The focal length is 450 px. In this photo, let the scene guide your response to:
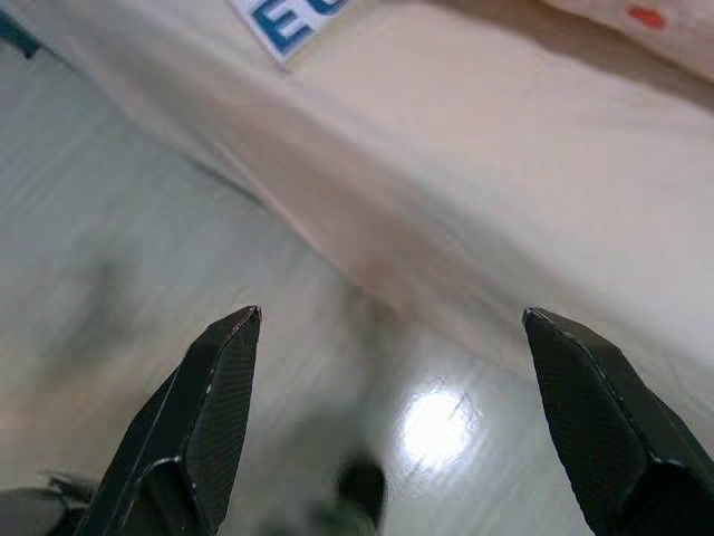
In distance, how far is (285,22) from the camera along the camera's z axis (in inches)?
10.66

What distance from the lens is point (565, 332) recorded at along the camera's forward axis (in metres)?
0.093

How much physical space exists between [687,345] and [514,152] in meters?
0.132

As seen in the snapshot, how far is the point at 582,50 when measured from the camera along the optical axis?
0.255 meters

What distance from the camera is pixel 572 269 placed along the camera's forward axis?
23.9 centimetres

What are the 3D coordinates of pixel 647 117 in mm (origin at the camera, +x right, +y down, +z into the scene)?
(156, -78, 243)

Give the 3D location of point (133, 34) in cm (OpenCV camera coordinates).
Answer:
(-16.2, -16.4, 32.4)

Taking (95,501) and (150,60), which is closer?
(95,501)

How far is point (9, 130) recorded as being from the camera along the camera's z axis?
81.9cm

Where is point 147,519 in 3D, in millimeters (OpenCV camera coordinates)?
(-30, 37, 65)

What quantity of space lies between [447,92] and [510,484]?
1.784ft

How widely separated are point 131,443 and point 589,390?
0.077m

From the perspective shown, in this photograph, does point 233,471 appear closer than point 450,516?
Yes

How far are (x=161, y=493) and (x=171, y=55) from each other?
1.054 feet

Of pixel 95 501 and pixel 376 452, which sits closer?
pixel 95 501

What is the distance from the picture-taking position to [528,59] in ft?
0.840

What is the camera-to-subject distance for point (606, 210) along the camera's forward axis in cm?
23.2

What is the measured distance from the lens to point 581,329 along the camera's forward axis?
0.093m

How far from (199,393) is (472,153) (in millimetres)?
208

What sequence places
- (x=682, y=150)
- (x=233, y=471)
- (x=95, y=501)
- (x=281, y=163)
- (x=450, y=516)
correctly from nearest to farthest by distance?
(x=95, y=501)
(x=233, y=471)
(x=682, y=150)
(x=281, y=163)
(x=450, y=516)

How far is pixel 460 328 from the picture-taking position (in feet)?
1.277

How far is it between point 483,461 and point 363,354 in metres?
0.216

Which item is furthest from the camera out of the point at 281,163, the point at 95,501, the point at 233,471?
the point at 281,163
